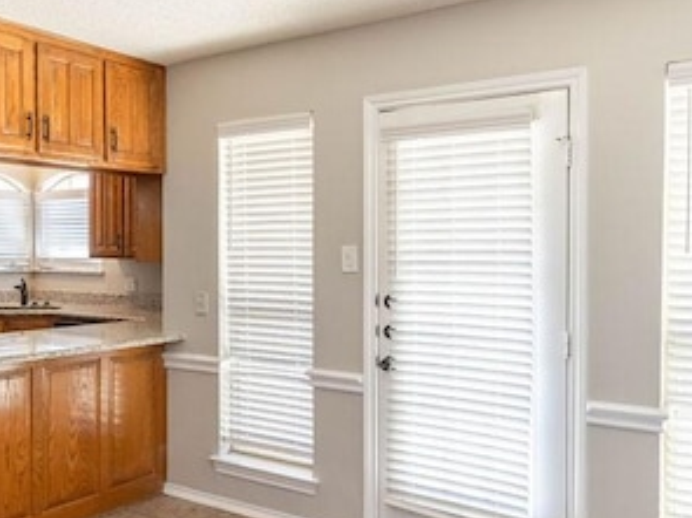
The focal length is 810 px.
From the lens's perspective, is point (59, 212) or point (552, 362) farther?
point (59, 212)

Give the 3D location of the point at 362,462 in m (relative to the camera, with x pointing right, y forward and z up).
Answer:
(0.07, 3.75, -0.96)

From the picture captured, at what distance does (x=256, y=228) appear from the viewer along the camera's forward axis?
415 centimetres

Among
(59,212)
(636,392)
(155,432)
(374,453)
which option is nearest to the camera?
(636,392)

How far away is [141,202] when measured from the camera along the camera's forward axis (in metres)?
4.68

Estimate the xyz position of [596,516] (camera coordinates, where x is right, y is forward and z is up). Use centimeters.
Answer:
(95, 315, -100)

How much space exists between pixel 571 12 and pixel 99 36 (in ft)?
6.97

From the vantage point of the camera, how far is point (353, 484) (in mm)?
3775

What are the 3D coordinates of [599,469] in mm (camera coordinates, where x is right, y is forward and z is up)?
(955, 3155, -812)

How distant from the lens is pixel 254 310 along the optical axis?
415 centimetres

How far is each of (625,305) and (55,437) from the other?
2.61 metres

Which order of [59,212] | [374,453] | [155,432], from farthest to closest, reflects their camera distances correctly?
[59,212] → [155,432] → [374,453]

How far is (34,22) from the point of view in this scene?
3.68m

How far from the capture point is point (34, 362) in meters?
3.64

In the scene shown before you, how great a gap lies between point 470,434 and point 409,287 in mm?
688

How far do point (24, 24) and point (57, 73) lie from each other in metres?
0.29

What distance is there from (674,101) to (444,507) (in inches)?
71.4

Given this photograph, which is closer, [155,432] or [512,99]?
[512,99]

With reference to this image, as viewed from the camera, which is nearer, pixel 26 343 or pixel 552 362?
pixel 552 362

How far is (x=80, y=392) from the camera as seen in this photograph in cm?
392

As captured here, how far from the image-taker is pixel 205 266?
4.33 meters

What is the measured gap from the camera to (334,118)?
3874 millimetres

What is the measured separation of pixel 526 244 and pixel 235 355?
1.66 meters
